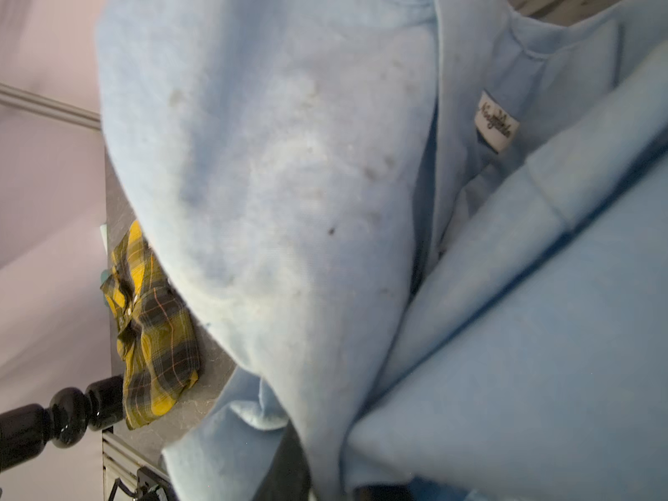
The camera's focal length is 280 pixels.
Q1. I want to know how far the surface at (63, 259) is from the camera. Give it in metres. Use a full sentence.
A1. The depth of the surface at (63, 259) is 0.674 metres.

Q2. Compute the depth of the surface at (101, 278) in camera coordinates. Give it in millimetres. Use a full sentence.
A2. The surface at (101, 278) is at a depth of 674 millimetres.

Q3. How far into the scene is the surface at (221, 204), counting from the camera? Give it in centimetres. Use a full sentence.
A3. The camera sees the surface at (221, 204) at a depth of 6.4 centimetres.

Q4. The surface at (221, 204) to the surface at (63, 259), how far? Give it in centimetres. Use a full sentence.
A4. distance from the surface at (221, 204) to the surface at (63, 259) is roughly 88.9 centimetres

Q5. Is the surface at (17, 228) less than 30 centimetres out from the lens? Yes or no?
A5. no

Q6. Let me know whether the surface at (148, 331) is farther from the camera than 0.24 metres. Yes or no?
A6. yes

